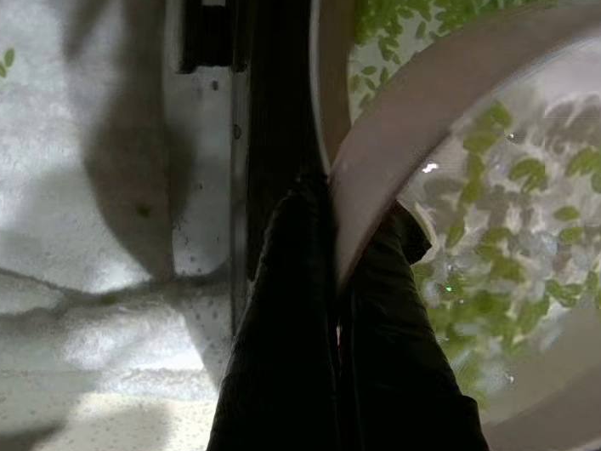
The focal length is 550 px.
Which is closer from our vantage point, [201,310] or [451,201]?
[451,201]

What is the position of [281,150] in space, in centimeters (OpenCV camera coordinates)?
(-0.5, -2.1, 15.0)

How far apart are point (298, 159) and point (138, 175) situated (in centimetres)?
18.7

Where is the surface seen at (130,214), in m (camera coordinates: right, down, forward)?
(-0.100, -0.007, 0.321)

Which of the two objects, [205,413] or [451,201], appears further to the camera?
[205,413]

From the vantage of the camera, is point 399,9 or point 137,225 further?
point 137,225

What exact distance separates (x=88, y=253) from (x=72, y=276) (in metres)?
0.02

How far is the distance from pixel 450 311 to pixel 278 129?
0.08m

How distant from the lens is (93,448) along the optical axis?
0.37 m

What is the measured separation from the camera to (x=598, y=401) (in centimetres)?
18.2

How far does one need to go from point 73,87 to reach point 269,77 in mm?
183

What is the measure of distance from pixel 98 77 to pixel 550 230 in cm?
22.9

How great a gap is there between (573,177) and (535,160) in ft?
0.05

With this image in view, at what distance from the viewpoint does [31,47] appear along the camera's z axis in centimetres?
26.8

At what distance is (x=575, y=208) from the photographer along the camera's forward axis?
0.559 ft

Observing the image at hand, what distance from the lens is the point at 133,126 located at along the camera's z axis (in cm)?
30.3

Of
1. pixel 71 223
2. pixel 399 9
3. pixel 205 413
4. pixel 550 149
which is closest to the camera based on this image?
pixel 550 149

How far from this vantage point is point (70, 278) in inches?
12.40

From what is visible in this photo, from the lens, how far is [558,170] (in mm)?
163

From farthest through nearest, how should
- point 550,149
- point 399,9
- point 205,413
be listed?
point 205,413 > point 399,9 > point 550,149

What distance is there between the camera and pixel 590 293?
7.28 inches

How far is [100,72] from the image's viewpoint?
28.5cm

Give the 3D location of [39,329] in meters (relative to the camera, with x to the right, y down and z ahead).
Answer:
(-0.147, 0.058, 0.302)
